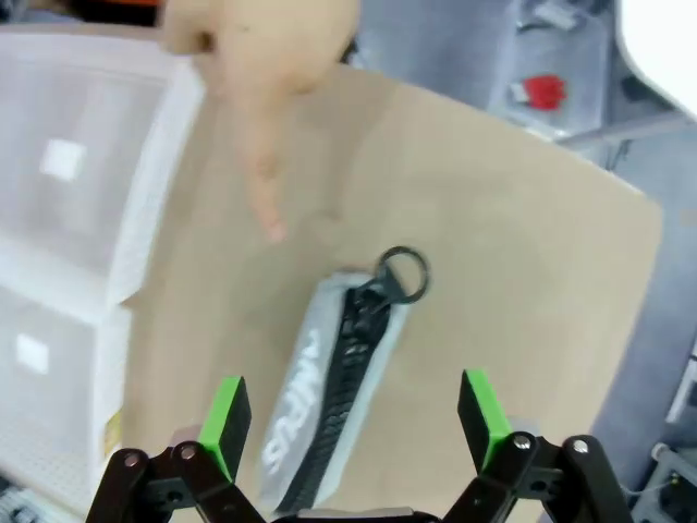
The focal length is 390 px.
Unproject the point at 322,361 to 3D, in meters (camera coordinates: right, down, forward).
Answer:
(-0.021, 0.073, 0.307)

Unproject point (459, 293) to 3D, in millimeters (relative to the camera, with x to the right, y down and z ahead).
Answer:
(96, 22, 340)

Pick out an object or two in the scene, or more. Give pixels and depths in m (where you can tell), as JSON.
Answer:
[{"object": "pouch", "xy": [328, 381], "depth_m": 0.248}, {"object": "small ring", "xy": [402, 274]}]

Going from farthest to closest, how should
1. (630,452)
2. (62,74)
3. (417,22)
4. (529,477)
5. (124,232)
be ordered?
(630,452) > (417,22) > (62,74) > (124,232) > (529,477)

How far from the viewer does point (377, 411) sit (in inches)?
13.77

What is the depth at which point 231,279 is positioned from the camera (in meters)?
0.333

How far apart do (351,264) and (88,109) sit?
11.89 inches

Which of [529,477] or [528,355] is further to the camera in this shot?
[528,355]

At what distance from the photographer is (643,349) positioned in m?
1.277

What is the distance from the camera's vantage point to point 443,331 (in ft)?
1.126

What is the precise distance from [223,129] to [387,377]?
0.864ft

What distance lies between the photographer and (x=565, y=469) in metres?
0.085

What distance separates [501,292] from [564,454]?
10.53 inches

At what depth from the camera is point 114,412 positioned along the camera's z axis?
320mm

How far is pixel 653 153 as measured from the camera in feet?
3.893

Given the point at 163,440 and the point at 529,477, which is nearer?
the point at 529,477

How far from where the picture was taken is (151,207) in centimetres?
29.8

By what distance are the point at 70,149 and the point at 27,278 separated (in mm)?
139
